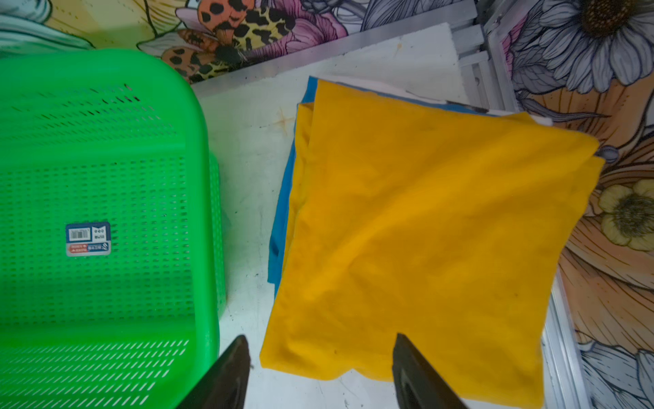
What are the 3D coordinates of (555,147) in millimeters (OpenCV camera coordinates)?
(180, -50, 176)

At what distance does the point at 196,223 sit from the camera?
159mm

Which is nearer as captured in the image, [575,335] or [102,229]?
[102,229]

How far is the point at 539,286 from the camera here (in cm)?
17.6

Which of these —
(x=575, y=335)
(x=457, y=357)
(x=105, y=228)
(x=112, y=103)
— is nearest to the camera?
(x=457, y=357)

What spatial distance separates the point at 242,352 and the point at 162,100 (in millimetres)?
196

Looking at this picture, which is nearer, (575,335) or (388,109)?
(388,109)

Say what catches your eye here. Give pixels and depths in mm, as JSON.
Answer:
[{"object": "yellow shirt", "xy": [424, 230], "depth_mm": 179}, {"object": "blue shirt", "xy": [279, 223], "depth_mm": 218}, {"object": "barcode sticker", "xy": [88, 239], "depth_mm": 258}]

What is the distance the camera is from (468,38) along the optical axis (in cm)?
26.6

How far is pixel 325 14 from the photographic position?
0.781ft

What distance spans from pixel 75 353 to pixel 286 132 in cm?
30.3

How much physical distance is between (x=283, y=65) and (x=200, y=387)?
0.966 feet

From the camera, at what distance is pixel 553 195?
0.178m

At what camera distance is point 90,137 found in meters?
0.241

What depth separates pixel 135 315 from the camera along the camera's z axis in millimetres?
256

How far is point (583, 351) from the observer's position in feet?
0.907

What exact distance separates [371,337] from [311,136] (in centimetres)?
15.6

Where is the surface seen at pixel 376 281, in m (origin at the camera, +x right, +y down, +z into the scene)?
(0.044, 0.047, 0.178)
